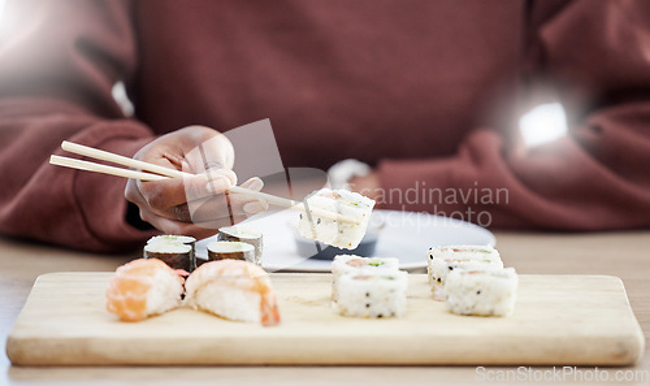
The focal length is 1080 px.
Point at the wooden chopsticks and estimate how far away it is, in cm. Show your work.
Location: (167, 174)
Edges: (50, 156), (356, 221)
Size in the image = √((356 − 50)² + (221 − 156)²) = 313 px
Real size ≈ 20.6 cm
Distance = focal length × real size ÷ size in the image = 1080 × 20.6 ÷ 313 = 71.1 cm
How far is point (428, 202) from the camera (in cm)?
101.2
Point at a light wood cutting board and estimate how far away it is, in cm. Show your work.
Location: (329, 335)
Edges: (12, 335), (636, 325)
Size in the image = √((636 − 12)² + (335 − 325)²) = 624 px
Real size ≈ 36.2 cm
Distance = focal length × real size ÷ size in the image = 1080 × 36.2 ÷ 624 = 62.7 cm
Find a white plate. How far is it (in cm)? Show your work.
Location: (391, 238)
Edges: (196, 248), (493, 235)
Size in the image = √((493 − 196)² + (248 − 235)²) = 297 px
Real size ≈ 23.1 cm
Distance = focal length × real size ÷ size in the image = 1080 × 23.1 ÷ 297 = 84.0 cm
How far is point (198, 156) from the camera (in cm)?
76.8
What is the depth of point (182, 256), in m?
0.72
